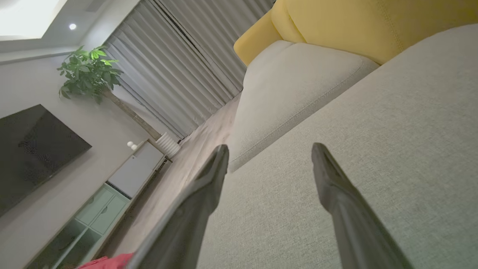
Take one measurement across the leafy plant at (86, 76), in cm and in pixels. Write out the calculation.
Actual size ≈ 76.1 cm
Opposite edges: (63, 96), (109, 58)
Size in pixels = √((109 - 63)² + (96 - 58)²) = 60 px
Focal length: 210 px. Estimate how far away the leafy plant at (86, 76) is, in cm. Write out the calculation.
Distance = focal length × actual size / size in pixels = 210 × 76.1 / 60 = 266.3 cm
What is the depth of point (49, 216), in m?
1.788
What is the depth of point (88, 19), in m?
2.926
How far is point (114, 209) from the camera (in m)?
2.003
